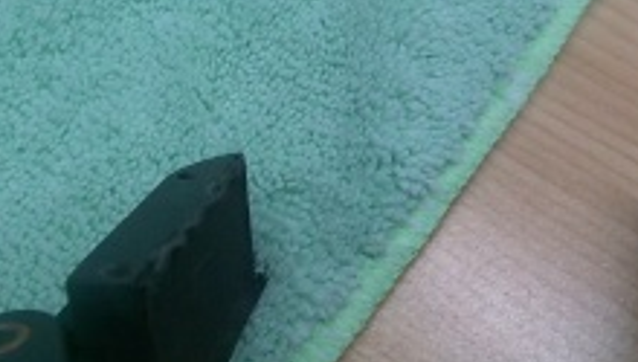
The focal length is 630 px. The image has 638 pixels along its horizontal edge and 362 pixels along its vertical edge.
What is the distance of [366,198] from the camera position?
0.101 metres

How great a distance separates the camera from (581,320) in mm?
97

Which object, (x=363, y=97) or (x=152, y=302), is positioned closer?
(x=152, y=302)

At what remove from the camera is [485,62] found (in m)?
0.116

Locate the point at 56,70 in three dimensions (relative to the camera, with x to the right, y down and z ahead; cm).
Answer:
(-4.2, -1.8, 11.1)

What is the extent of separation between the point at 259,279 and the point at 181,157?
0.92 inches

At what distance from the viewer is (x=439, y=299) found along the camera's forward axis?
102mm

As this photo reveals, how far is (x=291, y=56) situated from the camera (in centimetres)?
10.6

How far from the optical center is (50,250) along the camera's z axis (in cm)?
9.7

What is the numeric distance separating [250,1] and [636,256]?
81 mm

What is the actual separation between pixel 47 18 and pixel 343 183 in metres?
0.062

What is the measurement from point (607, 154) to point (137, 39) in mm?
85

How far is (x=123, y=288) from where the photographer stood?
0.064m

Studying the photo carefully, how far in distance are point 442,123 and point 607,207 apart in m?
0.033

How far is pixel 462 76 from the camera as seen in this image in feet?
0.380

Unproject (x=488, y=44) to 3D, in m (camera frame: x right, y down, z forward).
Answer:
(0.033, -0.026, 0.118)

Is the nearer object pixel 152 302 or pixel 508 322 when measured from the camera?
pixel 152 302

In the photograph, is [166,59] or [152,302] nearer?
[152,302]

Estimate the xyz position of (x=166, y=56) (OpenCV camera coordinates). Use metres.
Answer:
(-0.025, -0.021, 0.109)

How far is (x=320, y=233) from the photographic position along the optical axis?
93 millimetres

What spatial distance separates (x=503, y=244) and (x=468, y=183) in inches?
0.49
